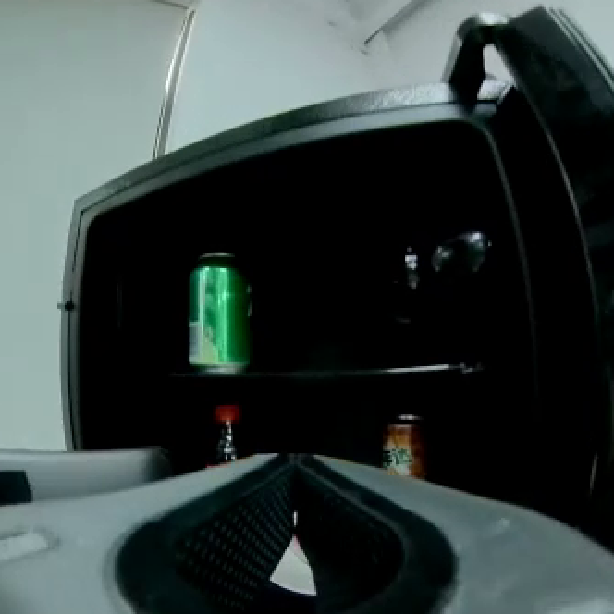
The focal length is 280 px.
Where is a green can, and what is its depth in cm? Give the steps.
Pixel: (217, 298)
Edge pixels: (219, 254), (219, 370)
Span in pixels = 370 - 254 = 116 px
Actual span ~ 11.1 cm
Depth = focal length * actual span / span in pixels = 280 * 11.1 / 116 = 26.8 cm
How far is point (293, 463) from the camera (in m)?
0.100
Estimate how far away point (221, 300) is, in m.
0.255
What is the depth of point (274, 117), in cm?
16.4
